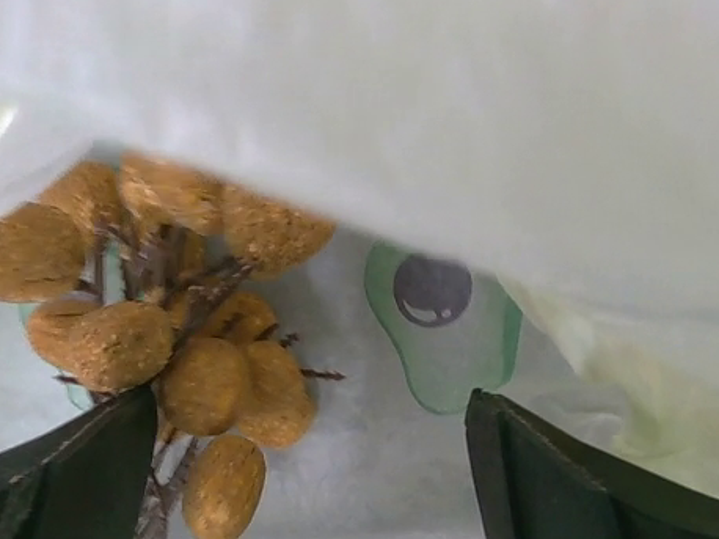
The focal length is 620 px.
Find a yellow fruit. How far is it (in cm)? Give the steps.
Position in the image: (223, 487)
Edge pixels: (189, 480), (258, 501)
Size in the image = √((258 - 189)² + (501 - 480)²) = 72 px
True size ≈ 1.8 cm
Depth = focal length · true size / size in the image = 620 · 1.8 / 72 = 15.5 cm
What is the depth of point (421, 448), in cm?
18.8
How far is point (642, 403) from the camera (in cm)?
17.0
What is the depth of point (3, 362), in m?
0.214
